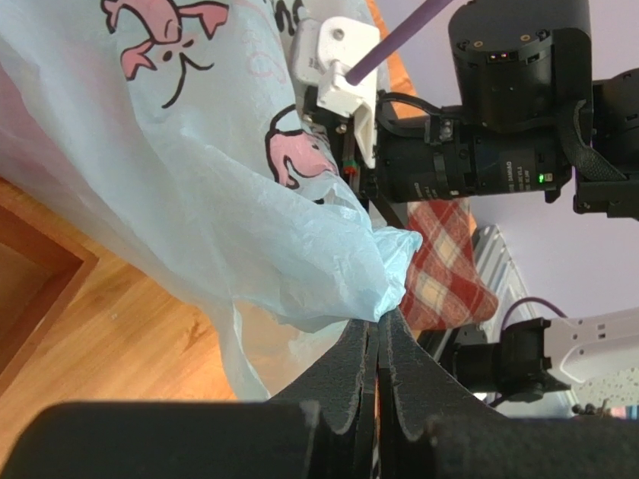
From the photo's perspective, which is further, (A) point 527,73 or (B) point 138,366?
(B) point 138,366

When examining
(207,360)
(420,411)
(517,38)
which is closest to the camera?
(420,411)

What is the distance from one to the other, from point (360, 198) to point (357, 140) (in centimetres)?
3.5

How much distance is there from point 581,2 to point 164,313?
31.8cm

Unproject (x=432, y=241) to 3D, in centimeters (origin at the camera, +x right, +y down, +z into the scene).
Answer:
(14.4, 0.2, 61.7)

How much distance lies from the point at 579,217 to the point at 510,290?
17.0cm

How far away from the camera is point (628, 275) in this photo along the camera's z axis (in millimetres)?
770

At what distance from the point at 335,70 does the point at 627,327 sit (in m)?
0.399

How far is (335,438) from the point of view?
0.042 m

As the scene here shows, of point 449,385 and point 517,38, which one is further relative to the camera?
point 517,38

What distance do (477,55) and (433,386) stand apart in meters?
0.191

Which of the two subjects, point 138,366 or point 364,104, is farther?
point 138,366

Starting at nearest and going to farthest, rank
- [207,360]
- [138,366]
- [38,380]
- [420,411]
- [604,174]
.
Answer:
[420,411], [604,174], [38,380], [138,366], [207,360]

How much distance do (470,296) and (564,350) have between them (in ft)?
0.445

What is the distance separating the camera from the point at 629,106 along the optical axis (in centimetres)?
25.7

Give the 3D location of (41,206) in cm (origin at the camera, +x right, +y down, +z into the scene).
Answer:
(-16.2, -1.9, 31.2)

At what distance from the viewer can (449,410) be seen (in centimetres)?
7.2

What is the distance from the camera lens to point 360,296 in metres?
0.133

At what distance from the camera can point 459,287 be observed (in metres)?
0.598

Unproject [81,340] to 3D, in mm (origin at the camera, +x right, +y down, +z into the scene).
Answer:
(-145, 62, 321)

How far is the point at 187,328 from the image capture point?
1.228ft

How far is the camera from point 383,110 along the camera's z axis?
320mm

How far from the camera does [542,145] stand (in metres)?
0.268
